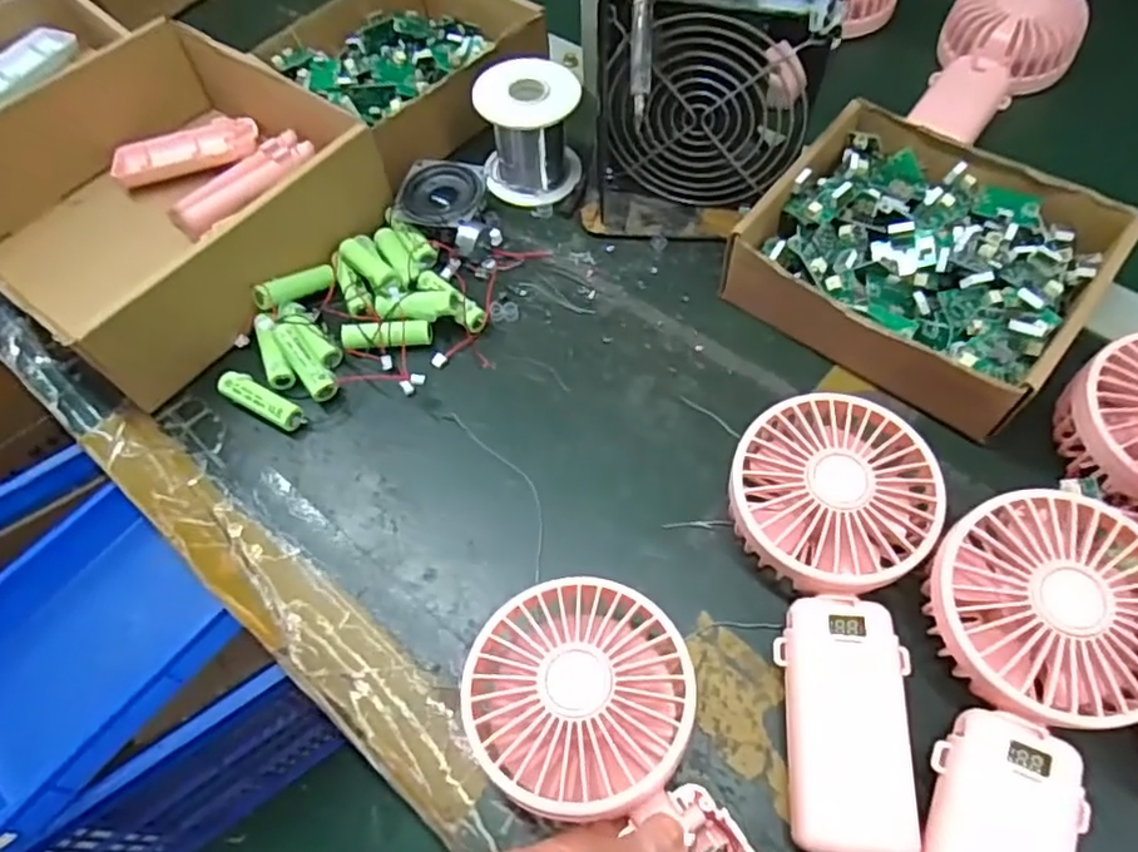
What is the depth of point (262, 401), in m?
0.39
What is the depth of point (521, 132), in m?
0.42
